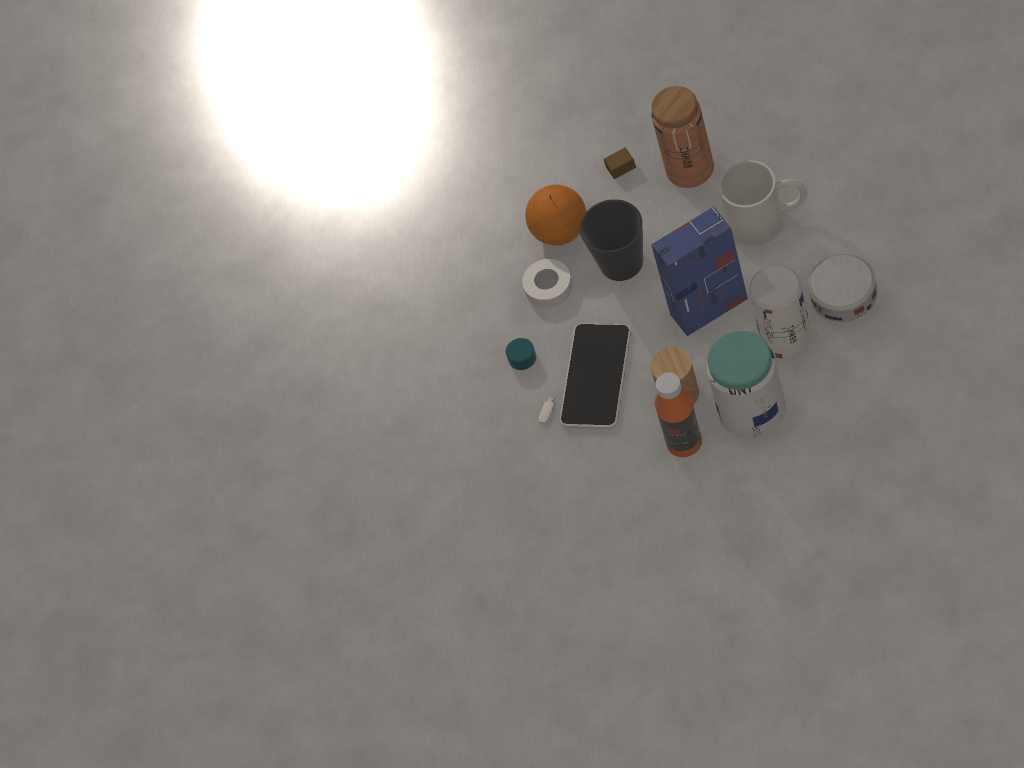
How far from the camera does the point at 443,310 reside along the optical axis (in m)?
4.727

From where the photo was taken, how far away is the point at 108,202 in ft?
16.141

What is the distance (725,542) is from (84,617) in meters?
0.813

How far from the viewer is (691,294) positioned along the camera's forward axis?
4.572m

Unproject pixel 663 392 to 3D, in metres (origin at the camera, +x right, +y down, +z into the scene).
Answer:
(0.184, 0.010, 4.432)

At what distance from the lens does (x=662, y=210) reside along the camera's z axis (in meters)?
4.746

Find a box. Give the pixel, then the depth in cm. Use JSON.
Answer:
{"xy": [700, 271], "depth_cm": 454.6}

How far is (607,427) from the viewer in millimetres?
4580

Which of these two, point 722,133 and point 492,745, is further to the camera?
point 722,133

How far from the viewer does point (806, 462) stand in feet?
14.787

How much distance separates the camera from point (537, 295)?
4689 mm

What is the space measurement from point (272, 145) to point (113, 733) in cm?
88.4

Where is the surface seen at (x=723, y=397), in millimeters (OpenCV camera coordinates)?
(259, 17, 4466)

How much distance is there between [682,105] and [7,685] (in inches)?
44.18

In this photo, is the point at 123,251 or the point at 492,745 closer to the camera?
the point at 492,745

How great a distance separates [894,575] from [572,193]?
2.248 ft

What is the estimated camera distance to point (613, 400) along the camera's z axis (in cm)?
459.7

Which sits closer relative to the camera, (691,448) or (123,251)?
(691,448)
